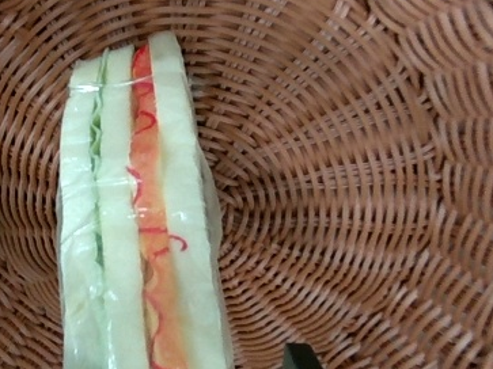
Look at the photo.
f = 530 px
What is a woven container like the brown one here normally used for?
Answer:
Holding or carrying things
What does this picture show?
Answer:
A sandwich in clear wrapping lies on the left side of a brown woven basket, with a small dark object at the bottom edge.
Sighting down the gripper, is the sandwich at (141, 284) within 10 millimeters of that line?
Answer:
No
How far are you from the basket at (385, 121)? Measure from the fingertips. Measure in millimetres. Roughly is fine. Leave out the unit.
Answer:
139
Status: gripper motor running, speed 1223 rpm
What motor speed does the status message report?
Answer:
The motor speed is 1223 rpm.
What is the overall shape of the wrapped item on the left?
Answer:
Long and narrow
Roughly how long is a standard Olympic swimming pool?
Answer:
50 metres
